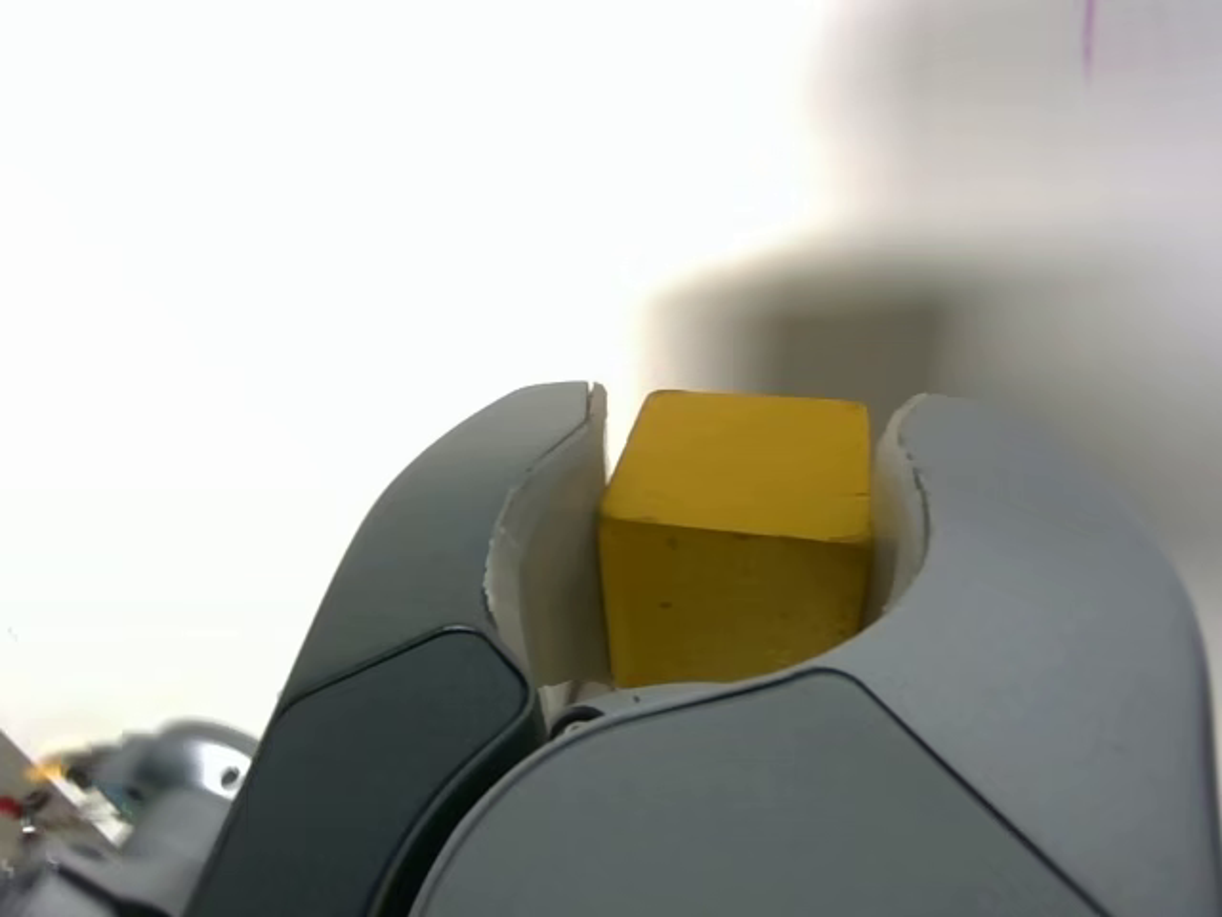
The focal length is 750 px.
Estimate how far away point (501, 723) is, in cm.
6.6
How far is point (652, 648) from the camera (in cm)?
12.0
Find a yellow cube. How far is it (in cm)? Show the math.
Location: (694, 581)
Endpoints: (600, 538), (869, 538)
Size in the image = 869 - 600 = 269 px
Actual size ≈ 3.7 cm
Depth = focal length × actual size / size in the image = 750 × 3.7 / 269 = 10.3 cm
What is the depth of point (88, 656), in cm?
38.9
